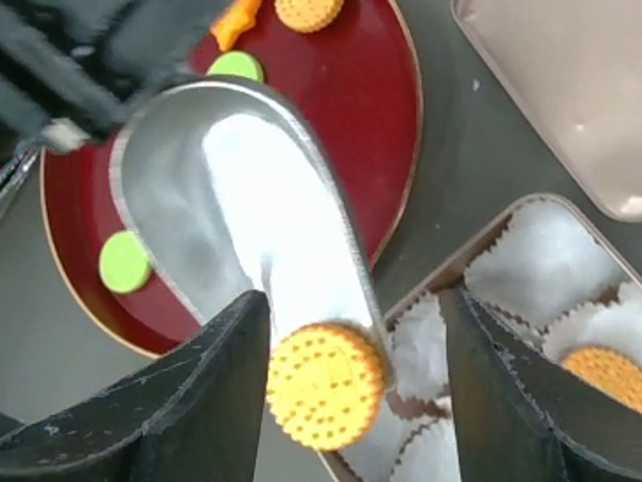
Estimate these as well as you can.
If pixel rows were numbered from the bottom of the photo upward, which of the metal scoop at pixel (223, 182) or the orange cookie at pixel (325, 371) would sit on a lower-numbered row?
the orange cookie
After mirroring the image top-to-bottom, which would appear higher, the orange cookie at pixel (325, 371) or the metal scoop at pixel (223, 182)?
the orange cookie
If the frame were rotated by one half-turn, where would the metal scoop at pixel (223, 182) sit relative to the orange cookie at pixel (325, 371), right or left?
right
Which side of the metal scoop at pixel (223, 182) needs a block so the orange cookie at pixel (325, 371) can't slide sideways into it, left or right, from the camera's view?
right
